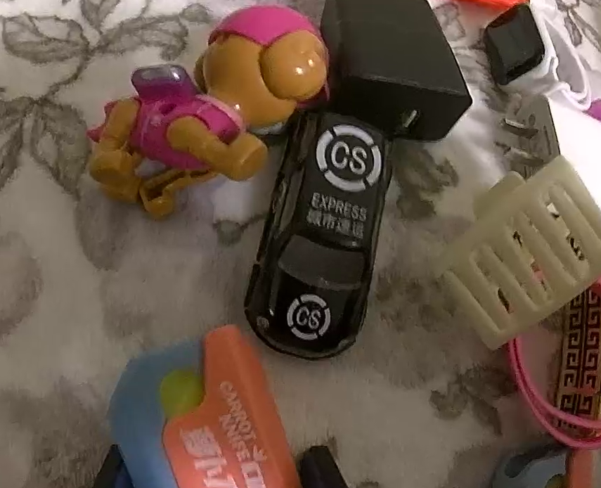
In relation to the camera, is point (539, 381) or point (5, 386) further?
point (539, 381)

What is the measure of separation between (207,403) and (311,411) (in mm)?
38

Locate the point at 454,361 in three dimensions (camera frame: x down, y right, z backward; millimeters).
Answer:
(35, 51, -130)

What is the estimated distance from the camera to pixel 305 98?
0.114 metres

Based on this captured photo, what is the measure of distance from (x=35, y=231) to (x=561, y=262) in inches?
6.03

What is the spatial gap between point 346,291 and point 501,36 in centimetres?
14.0

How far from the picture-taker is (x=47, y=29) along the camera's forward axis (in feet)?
0.469

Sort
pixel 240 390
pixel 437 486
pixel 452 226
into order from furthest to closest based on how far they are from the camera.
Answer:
pixel 452 226
pixel 437 486
pixel 240 390

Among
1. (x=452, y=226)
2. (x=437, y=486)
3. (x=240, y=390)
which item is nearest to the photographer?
(x=240, y=390)

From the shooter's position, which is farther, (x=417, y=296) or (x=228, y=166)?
(x=417, y=296)

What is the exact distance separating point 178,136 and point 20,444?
103 millimetres

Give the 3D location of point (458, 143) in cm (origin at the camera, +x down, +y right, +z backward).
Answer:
(-4.0, 5.9, -15.2)

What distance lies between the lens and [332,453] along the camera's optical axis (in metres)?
0.116

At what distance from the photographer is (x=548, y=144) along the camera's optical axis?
0.445ft

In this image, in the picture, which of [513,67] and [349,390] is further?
[513,67]

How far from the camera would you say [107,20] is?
147mm

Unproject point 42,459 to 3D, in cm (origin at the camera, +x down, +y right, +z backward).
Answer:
(6.3, -7.7, -10.1)

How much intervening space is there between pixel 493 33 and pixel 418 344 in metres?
0.141

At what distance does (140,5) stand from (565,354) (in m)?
0.207

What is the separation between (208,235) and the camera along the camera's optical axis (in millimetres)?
128

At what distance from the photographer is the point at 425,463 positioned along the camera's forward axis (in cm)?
12.0

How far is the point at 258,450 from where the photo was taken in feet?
0.300

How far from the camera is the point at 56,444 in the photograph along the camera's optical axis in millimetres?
103
